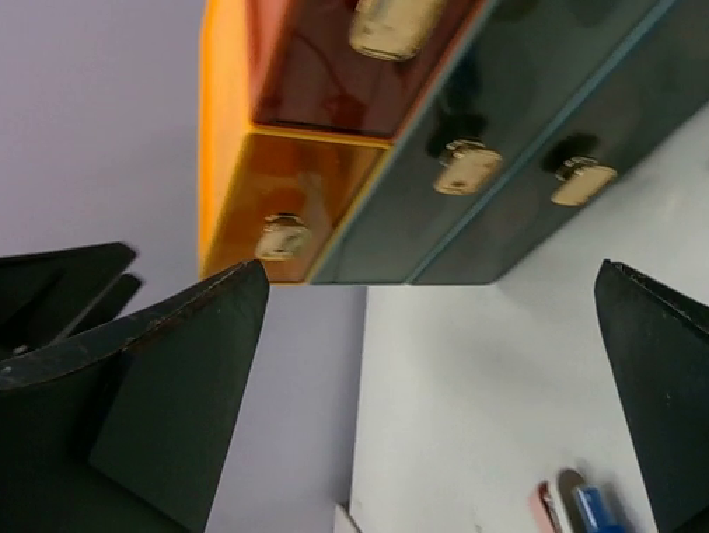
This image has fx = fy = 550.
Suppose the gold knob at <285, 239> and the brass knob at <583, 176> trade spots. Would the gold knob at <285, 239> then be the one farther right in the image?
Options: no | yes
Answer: yes
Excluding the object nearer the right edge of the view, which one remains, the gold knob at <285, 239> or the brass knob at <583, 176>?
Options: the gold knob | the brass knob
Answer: the gold knob
